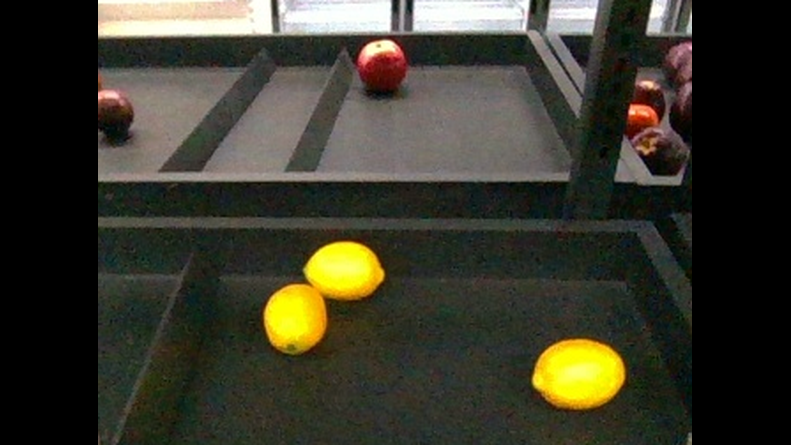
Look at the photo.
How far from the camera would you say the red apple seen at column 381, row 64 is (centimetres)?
The camera is 140.9 cm from the red apple seen at column 381, row 64.
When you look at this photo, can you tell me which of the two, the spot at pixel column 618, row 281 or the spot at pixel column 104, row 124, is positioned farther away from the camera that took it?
That would be the spot at pixel column 104, row 124.
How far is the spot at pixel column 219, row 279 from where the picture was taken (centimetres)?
About 86.1 cm.
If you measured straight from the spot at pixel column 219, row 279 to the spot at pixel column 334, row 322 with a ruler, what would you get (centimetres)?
16.7 cm
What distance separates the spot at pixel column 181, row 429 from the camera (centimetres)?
It's 64.2 cm away.
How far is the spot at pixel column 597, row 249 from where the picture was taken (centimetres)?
About 86.7 cm from the camera.
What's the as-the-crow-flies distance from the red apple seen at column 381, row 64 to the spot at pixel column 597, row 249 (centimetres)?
Roughly 69.4 cm in a straight line.
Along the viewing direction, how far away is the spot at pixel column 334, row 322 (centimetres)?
The spot at pixel column 334, row 322 sits about 80.0 cm away.
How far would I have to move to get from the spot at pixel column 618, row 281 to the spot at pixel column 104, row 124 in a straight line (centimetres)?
~88.3 cm
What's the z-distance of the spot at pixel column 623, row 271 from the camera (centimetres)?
Somewhere near 88.1 cm.
